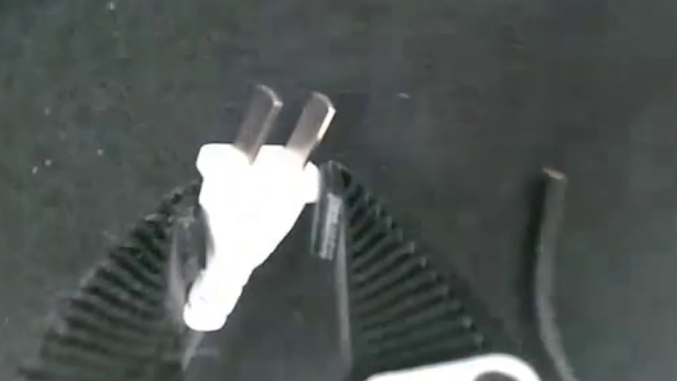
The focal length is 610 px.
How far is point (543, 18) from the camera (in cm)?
14.5
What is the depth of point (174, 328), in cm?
9.1
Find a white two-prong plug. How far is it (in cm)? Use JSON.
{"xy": [258, 187], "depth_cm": 12.4}
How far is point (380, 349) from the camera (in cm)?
8.6
